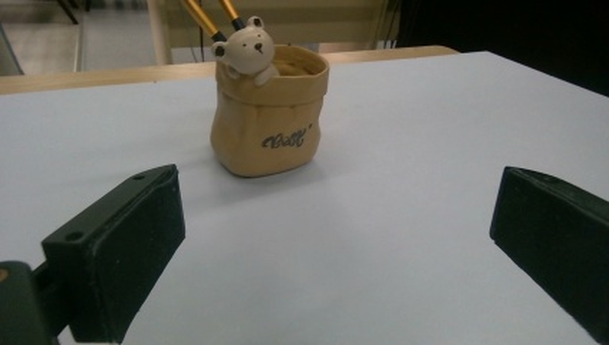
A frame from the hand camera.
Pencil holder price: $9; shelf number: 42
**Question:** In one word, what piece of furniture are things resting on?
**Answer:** Table

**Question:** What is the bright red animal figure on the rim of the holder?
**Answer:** The animal figure on the rim is a bear, but it is whitish rather than bright red.

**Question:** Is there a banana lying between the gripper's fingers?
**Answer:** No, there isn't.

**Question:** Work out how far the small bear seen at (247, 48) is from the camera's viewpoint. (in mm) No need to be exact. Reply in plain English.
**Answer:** Approximately 169 mm.

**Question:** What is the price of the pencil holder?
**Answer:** The pencil holder costs $9.

